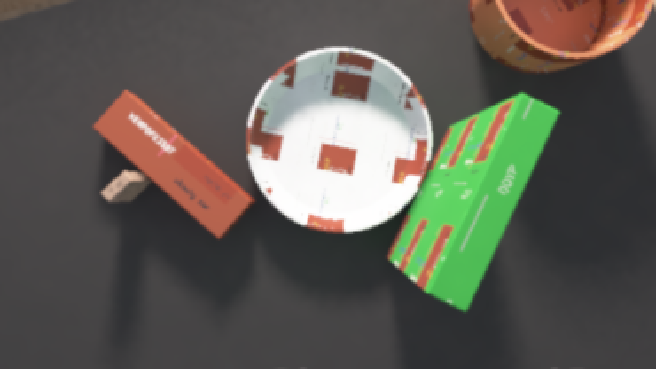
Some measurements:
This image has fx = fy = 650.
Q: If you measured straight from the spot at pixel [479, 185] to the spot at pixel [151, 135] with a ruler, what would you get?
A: 26.2 cm
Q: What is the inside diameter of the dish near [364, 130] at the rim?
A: 13.7 cm
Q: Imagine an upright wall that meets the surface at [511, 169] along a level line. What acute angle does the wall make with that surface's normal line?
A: 0 degrees
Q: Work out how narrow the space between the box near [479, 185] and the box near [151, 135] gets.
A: 11.3 cm
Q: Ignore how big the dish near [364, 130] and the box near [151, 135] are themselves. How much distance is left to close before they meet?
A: 1.1 cm
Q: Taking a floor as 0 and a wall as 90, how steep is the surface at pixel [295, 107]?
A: 0 degrees
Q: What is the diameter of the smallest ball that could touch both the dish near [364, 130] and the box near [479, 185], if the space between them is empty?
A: 0.5 cm
